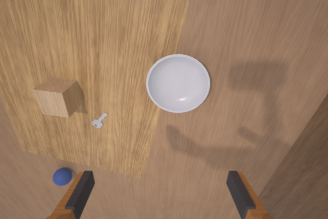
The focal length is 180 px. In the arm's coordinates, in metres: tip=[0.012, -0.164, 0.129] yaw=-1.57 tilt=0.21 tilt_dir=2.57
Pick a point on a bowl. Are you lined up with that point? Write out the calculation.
Bowl: at (177, 83)
Going straight down, the gripper lands at: (174, 80)
Offset right in the picture: about 0.006 m
Offset up in the picture: about -0.004 m
Picture right, in the arm's axes = (cos(yaw), sin(yaw)) = (cos(-1.57), sin(-1.57)) = (0.001, -1.000)
Picture up, in the arm's axes = (-sin(yaw), cos(yaw)) = (1.000, 0.001)
Move = offset right * picture right + offset up * picture up = 0.006 * (0.001, -1.000) + (-0.004) * (1.000, 0.001) = (-0.004, -0.006) m
Goal = tip + move = (0.012, -0.164) + (-0.004, -0.006) = (0.008, -0.170) m
Length of the move = sqrt((-0.004)^2 + (-0.006)^2) = 0.007 m
Lined up (within 0.02 m)? 0.007 < 0.02, so yes
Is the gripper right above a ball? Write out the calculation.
Ball: at (62, 176)
Going straight down, the gripper lands at: (174, 80)
Offset right in the picture: about -0.251 m
Offset up in the picture: about -0.247 m
Picture right, in the arm's axes = (cos(yaw), sin(yaw)) = (cos(-1.57), sin(-1.57)) = (0.001, -1.000)
Picture up, in the arm's axes = (-sin(yaw), cos(yaw)) = (1.000, 0.001)
Move = offset right * picture right + offset up * picture up = -0.251 * (0.001, -1.000) + (-0.247) * (1.000, 0.001) = (-0.247, 0.251) m
Goal = tip + move = (0.012, -0.164) + (-0.247, 0.251) = (-0.235, 0.087) m
Length of the move = sqrt((-0.247)^2 + 0.251^2) = 0.352 m
Lined up (within 0.02 m)? 0.352 >= 0.02, so no
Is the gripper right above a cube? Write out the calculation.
Cube: at (58, 96)
Going straight down, the gripper lands at: (174, 80)
Offset right in the picture: about -0.168 m
Offset up in the picture: about -0.018 m
Picture right, in the arm's axes = (cos(yaw), sin(yaw)) = (cos(-1.57), sin(-1.57)) = (0.001, -1.000)
Picture up, in the arm's axes = (-sin(yaw), cos(yaw)) = (1.000, 0.001)
Move = offset right * picture right + offset up * picture up = -0.168 * (0.001, -1.000) + (-0.018) * (1.000, 0.001) = (-0.018, 0.168) m
Goal = tip + move = (0.012, -0.164) + (-0.018, 0.168) = (-0.006, 0.004) m
Length of the move = sqrt((-0.018)^2 + 0.168^2) = 0.169 m
Lined up (within 0.02 m)? 0.169 >= 0.02, so no
